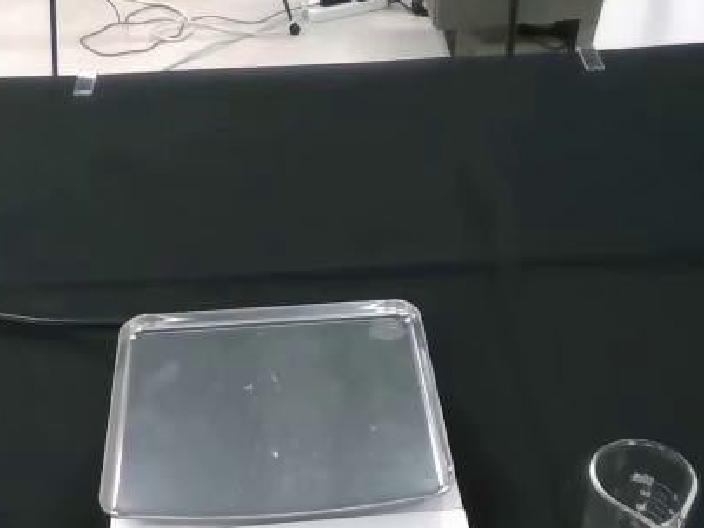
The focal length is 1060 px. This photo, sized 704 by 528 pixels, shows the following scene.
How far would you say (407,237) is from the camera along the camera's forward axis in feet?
2.739

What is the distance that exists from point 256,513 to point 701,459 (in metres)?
0.286

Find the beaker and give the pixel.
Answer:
(638, 518)

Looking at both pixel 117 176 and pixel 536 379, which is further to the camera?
pixel 117 176

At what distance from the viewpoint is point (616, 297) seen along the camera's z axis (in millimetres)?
778

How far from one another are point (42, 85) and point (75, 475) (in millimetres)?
499

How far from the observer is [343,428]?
0.583m

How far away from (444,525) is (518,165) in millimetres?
443

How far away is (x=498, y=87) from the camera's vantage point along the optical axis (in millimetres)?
1025

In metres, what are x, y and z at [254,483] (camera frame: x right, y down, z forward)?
(-0.051, 0.116, 0.555)

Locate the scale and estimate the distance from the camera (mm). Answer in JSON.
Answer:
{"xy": [278, 506], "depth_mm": 545}

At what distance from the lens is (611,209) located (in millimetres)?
866

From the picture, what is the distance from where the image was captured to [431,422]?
0.582 m

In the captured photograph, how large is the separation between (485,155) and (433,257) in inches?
6.17

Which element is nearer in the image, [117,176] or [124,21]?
[117,176]

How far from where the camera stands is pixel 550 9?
2.255m

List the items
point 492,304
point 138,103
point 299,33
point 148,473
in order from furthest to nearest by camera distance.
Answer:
point 299,33 → point 138,103 → point 492,304 → point 148,473

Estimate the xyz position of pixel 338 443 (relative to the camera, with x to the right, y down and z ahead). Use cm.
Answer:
(-0.8, 9.8, 57.4)

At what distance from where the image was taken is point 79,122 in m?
0.965
